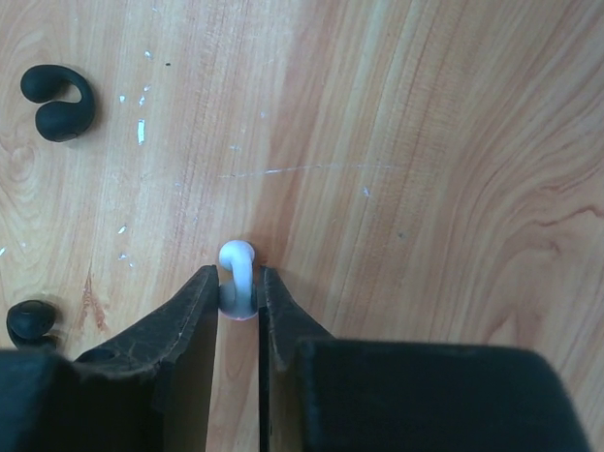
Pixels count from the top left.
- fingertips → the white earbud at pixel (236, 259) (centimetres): 0.7
